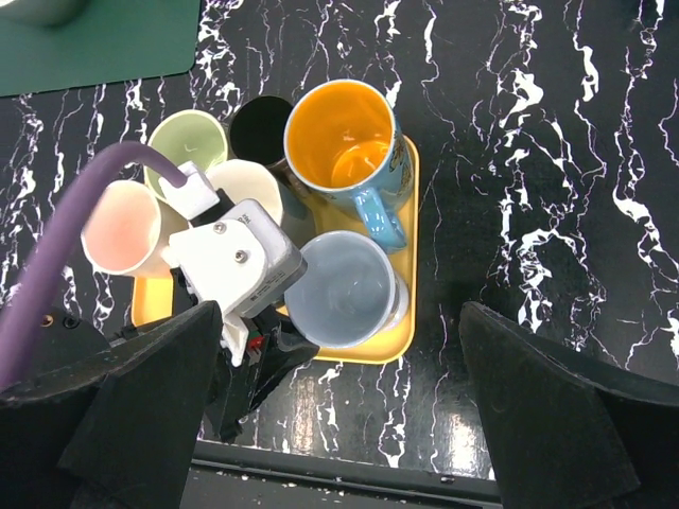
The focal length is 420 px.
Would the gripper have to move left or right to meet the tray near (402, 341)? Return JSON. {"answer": "right"}
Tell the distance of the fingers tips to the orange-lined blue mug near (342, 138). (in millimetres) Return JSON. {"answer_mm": 262}
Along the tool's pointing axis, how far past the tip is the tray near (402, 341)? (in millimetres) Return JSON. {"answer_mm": 104}
